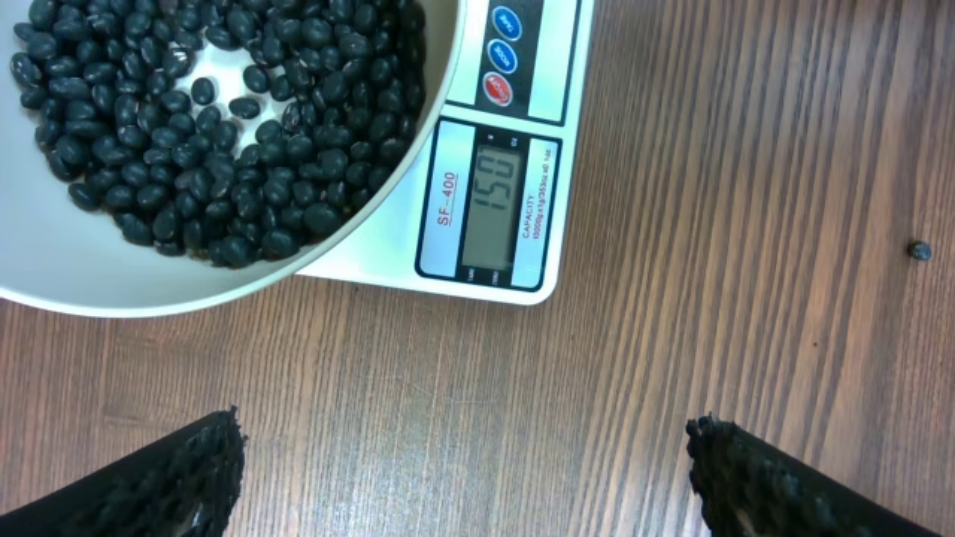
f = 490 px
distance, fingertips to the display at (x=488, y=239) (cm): 11.9
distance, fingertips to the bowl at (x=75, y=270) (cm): 12.6
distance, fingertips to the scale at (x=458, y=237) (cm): 11.8
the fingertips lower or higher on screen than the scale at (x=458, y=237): lower
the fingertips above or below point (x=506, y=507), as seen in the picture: above
